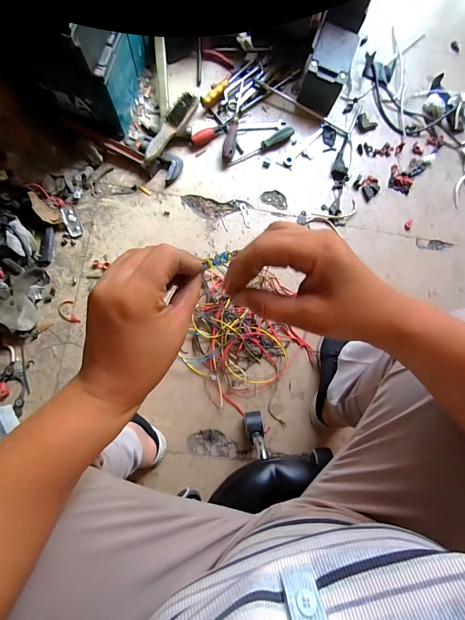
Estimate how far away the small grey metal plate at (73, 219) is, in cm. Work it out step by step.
Edge pixels: (64, 204), (78, 238)
Actual span across the view ≈ 8.5 cm
Apparent span = sqrt((78 - 64)^2 + (238 - 204)^2) = 37 px
Focal length ≈ 300 px
Depth = focal length * actual span / apparent span = 300 * 8.5 / 37 = 68.9 cm
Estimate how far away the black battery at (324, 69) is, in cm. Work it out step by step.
Edge pixels: (343, 29), (311, 110)
Actual span across the view ≈ 22.4 cm
Apparent span = sqrt((343 - 311)^2 + (110 - 29)^2) = 87 px
Depth = focal length * actual span / apparent span = 300 * 22.4 / 87 = 77.2 cm
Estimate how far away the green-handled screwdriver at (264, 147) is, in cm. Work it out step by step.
Edge pixels: (228, 167), (291, 126)
Actual span across the view ≈ 19.2 cm
Apparent span = sqrt((291 - 228)^2 + (167 - 126)^2) = 75 px
Depth = focal length * actual span / apparent span = 300 * 19.2 / 75 = 76.8 cm
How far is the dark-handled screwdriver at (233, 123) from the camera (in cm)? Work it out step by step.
Edge pixels: (240, 81), (230, 162)
Actual span across the view ≈ 21.0 cm
Apparent span = sqrt((240 - 230)^2 + (162 - 81)^2) = 82 px
Depth = focal length * actual span / apparent span = 300 * 21.0 / 82 = 76.8 cm
